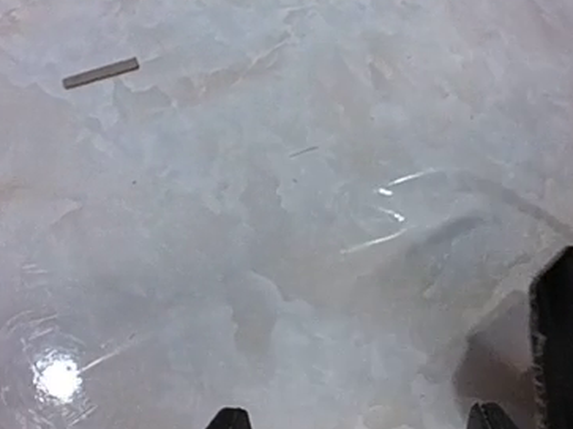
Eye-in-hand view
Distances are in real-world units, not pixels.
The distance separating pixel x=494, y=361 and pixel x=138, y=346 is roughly thirteen centimetres.
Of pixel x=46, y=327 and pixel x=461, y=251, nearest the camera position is pixel x=46, y=327.
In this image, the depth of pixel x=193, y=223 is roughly nineteen centimetres.
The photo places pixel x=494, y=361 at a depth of twenty centimetres.
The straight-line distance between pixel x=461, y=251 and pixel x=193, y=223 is ten centimetres.
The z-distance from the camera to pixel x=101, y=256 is seventeen centimetres.
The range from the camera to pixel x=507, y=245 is twenty-two centimetres.
